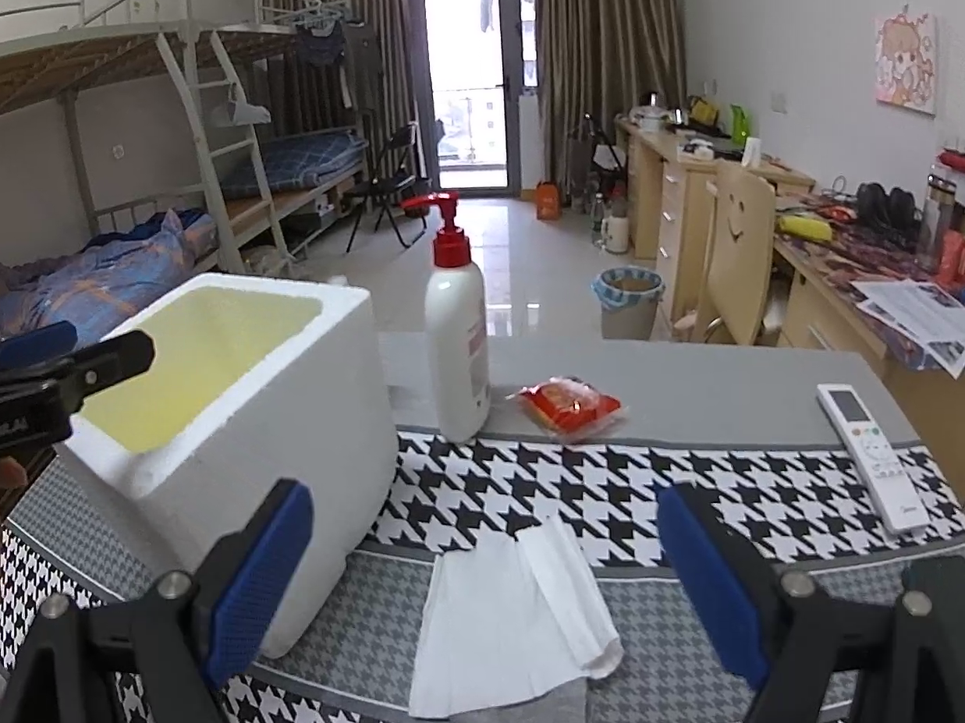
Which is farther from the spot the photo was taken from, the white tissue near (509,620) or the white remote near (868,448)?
When the white tissue near (509,620) and the white remote near (868,448) are compared by camera distance, the farther is the white remote.
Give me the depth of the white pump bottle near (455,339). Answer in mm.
The white pump bottle near (455,339) is at a depth of 342 mm.
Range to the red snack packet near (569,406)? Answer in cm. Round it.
The red snack packet near (569,406) appears at a camera distance of 39 cm.
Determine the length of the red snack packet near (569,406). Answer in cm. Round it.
Measured along its longest side, the red snack packet near (569,406) is about 8 cm.
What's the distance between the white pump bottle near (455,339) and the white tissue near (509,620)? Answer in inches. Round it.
distance from the white pump bottle near (455,339) to the white tissue near (509,620) is roughly 8 in
